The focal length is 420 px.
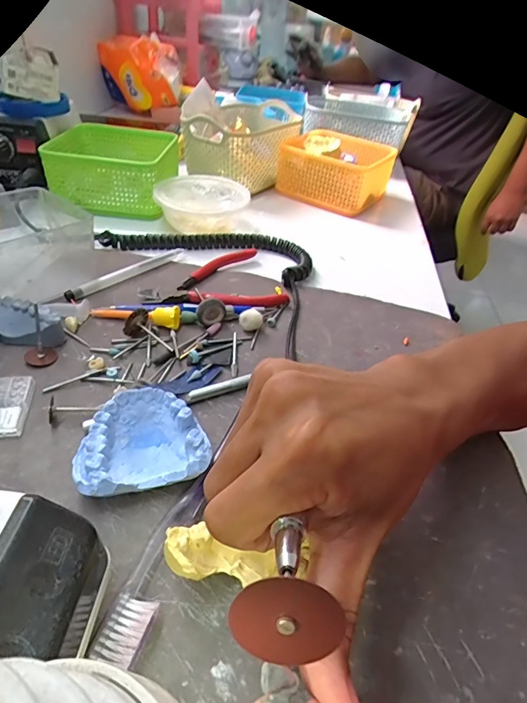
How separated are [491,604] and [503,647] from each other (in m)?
0.018

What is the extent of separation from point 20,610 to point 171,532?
2.64 inches

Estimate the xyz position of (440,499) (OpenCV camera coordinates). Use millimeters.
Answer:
(103, 86, 245)

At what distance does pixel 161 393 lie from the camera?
0.250m

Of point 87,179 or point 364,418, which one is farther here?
point 87,179

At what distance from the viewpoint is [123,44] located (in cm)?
69.7

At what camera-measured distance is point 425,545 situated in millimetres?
225

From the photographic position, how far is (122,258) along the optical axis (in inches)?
16.54

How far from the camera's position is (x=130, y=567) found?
0.203m

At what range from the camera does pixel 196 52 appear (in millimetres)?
790

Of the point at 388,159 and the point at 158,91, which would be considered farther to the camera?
the point at 158,91

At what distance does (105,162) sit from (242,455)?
15.84 inches

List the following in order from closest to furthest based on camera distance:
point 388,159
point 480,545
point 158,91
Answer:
1. point 480,545
2. point 388,159
3. point 158,91

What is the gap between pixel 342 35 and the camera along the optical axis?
1808 millimetres

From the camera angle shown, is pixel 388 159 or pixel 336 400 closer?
pixel 336 400

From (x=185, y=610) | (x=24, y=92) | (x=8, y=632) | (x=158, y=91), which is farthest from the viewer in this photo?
(x=158, y=91)

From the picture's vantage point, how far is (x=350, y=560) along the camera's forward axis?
0.506 feet

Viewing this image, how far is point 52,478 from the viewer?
23.2cm

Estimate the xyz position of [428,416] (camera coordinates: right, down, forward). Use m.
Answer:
(0.076, 0.030, 0.193)

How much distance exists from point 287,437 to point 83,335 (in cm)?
23.7

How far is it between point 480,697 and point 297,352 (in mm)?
224

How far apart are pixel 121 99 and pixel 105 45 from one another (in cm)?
9.2

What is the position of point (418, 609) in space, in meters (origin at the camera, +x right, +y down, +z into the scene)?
(0.074, 0.122, 0.200)
